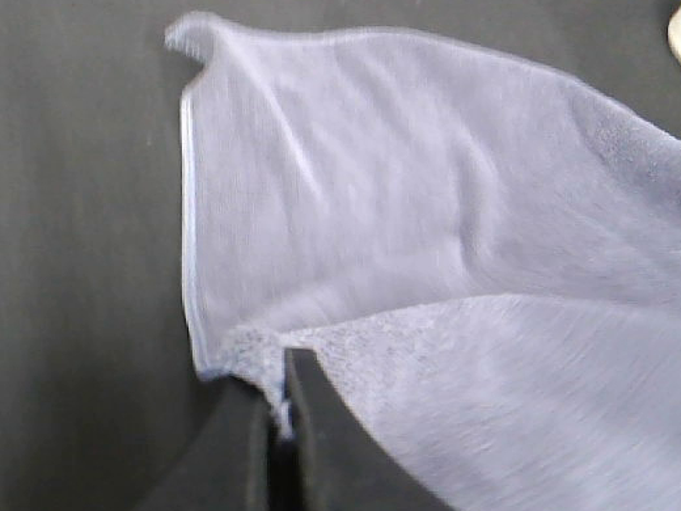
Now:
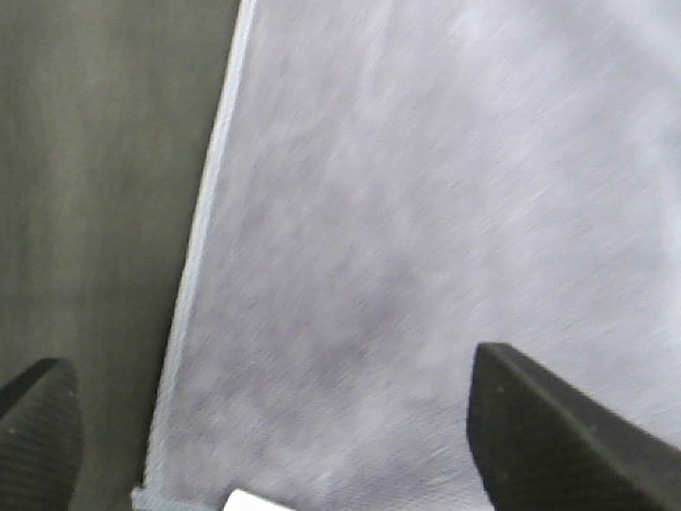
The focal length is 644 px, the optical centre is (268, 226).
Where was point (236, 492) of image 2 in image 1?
out of view
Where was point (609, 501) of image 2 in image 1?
on the gripper
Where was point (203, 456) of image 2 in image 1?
out of view
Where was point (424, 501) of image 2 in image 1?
out of view
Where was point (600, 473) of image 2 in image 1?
on the gripper
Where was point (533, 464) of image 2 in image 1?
on the gripper
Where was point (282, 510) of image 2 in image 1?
out of view
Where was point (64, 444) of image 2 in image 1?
on the gripper
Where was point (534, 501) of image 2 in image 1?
on the gripper
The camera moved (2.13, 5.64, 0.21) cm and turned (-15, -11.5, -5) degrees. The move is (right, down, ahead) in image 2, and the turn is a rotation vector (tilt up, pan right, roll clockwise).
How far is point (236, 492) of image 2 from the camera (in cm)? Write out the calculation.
Same point in image 1: out of view, so can't triangulate
Depth ≈ 21.9 cm
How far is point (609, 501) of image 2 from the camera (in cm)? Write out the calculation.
Same point in image 1: it moves with the camera, so can't triangulate
Depth ≈ 7.7 cm
